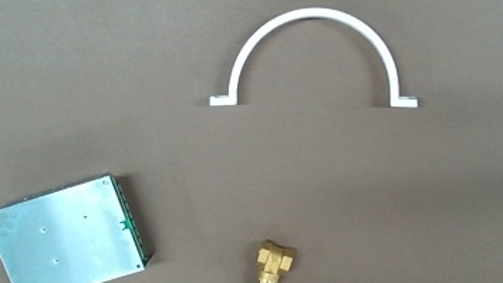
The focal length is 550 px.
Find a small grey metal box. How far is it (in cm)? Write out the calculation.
Location: (64, 239)
Opposite edges: (1, 259), (130, 220)
Apparent size = √((130 − 1)² + (259 − 220)²) = 135 px
Real size ≈ 13.2 cm
Distance = focal length × real size / apparent size = 550 × 13.2 / 135 = 53.8 cm
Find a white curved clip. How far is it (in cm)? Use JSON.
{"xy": [314, 12], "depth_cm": 50.9}
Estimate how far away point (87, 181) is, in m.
0.524
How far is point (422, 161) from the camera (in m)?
0.561
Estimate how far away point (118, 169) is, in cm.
55.3
